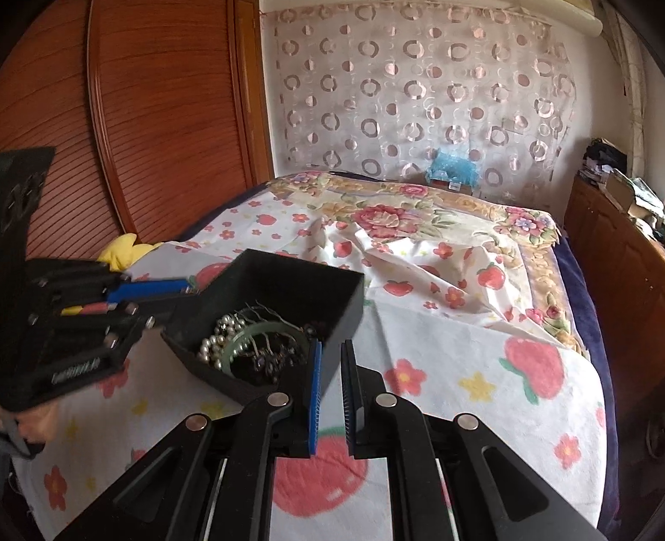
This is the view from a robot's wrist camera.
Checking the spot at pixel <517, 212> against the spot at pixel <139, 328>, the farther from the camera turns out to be the spot at pixel <517, 212>.
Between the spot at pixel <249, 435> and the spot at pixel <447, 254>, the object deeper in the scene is the spot at pixel <447, 254>.
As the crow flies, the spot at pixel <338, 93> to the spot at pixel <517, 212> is 149 cm.
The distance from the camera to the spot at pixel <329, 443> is 16 cm.
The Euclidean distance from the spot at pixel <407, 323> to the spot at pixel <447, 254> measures 64 cm.
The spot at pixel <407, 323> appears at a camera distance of 25 cm.
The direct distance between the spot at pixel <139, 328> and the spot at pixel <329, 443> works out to 15 cm.
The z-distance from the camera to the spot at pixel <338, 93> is 167 cm.
